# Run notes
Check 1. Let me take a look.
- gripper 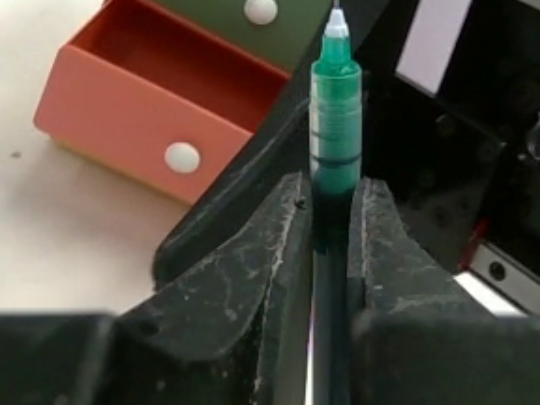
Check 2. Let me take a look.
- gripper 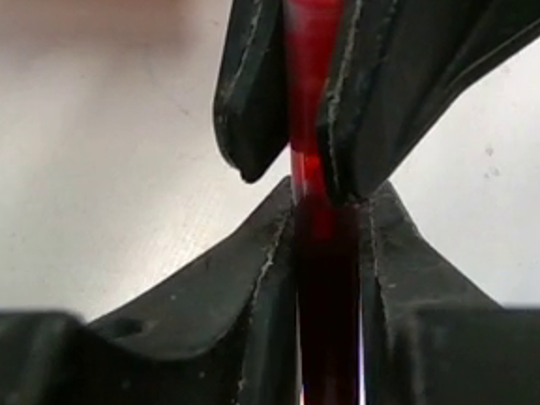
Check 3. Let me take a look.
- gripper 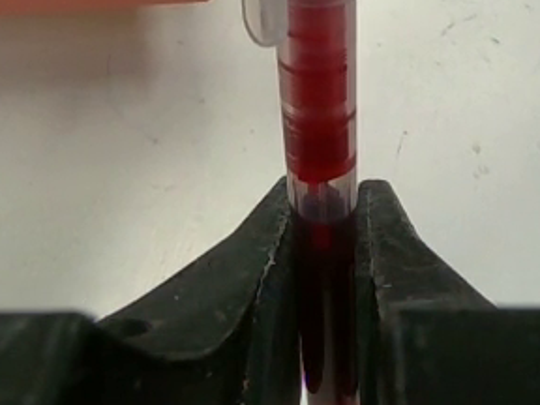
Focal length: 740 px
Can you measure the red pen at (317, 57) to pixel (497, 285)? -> 14.3 inches
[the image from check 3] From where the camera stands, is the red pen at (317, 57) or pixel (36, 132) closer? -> The red pen at (317, 57)
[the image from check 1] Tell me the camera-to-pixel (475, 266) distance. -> 8.6 inches
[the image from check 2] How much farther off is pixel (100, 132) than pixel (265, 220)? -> 13.0 inches
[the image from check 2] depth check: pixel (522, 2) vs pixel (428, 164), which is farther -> Pixel (428, 164)
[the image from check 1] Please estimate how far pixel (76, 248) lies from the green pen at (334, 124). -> 16.4 inches
